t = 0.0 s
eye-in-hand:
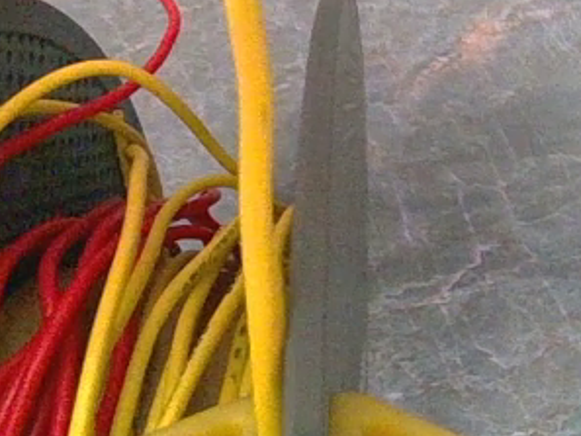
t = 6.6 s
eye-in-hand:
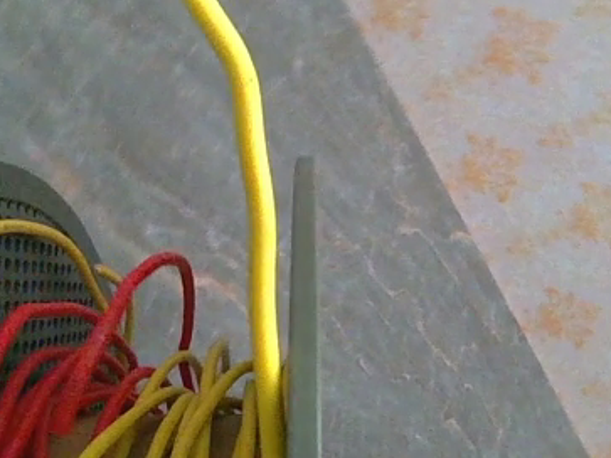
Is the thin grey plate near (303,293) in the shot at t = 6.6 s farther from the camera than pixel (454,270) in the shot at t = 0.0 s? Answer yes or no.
no
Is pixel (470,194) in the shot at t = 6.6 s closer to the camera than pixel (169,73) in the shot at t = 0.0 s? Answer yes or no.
no
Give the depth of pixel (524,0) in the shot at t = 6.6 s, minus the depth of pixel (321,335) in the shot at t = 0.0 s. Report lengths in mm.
394 mm
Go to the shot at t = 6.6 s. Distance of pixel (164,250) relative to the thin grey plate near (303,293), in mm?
247 mm
